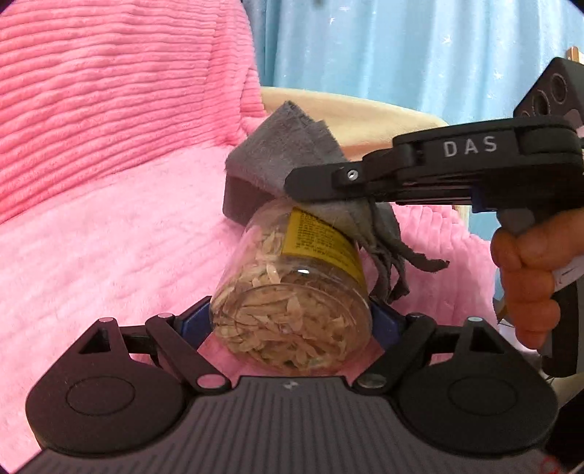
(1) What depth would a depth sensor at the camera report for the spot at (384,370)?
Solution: About 6.6 centimetres
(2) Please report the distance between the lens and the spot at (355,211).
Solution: About 15.8 centimetres
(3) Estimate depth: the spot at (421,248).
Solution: About 29.5 centimetres
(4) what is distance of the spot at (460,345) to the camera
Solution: About 7.0 centimetres
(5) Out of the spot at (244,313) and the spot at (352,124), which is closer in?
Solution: The spot at (244,313)
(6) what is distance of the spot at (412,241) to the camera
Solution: About 30.5 centimetres
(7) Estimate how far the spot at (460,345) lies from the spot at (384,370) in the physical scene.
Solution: About 2.7 centimetres
